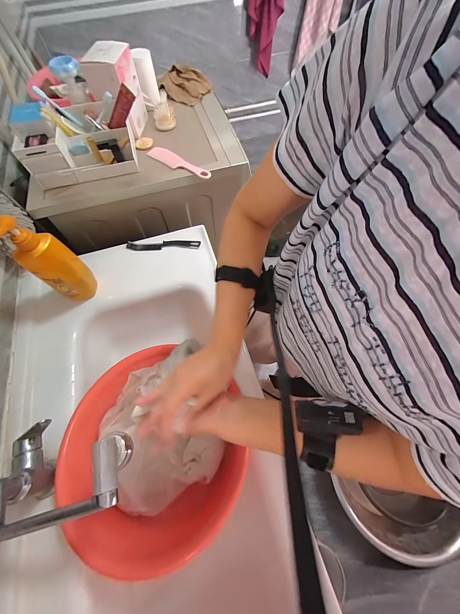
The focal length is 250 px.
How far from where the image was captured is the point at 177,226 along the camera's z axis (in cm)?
79.7

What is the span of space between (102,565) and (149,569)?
0.246ft

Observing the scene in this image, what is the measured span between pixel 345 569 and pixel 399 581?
7.76 inches

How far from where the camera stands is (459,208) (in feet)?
0.481

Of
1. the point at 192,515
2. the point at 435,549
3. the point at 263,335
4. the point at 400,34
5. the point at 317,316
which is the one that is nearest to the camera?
the point at 400,34

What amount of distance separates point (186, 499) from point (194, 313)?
0.387m

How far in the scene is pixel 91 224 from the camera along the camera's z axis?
67.2 cm

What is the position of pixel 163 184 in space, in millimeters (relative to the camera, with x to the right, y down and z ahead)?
(-182, -341, 635)

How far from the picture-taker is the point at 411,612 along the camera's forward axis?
0.928 m

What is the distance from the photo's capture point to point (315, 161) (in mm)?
230

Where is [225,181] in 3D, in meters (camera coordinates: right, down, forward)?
(-0.014, -0.381, 0.696)

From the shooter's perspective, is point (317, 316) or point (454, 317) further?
point (317, 316)

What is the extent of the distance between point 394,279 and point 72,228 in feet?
2.527

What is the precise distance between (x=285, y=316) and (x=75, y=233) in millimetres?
664

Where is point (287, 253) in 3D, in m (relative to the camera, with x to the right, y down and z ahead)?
(0.073, -0.073, 0.314)

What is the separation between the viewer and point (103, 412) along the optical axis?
566 millimetres

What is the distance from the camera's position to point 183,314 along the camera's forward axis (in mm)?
667

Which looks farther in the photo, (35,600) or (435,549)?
(435,549)

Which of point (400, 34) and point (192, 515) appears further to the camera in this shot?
point (192, 515)

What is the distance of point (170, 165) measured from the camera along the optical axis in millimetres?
643

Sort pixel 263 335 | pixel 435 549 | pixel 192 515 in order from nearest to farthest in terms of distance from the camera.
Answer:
pixel 192 515 < pixel 263 335 < pixel 435 549

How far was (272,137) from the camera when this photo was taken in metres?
2.059

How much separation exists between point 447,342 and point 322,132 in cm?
19.5
